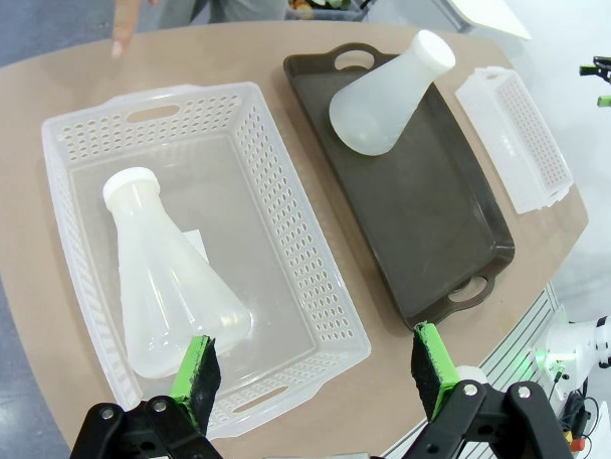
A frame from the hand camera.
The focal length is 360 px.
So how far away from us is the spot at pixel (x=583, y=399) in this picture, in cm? Estimated at 77.8cm.
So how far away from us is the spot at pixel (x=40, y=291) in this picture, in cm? Estimated at 26.7cm.
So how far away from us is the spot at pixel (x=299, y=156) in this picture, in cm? Estimated at 43.6cm.
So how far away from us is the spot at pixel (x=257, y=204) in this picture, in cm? Estimated at 38.8cm.
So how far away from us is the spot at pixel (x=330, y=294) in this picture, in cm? Estimated at 32.9cm.
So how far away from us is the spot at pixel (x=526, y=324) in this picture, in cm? Estimated at 74.1cm.
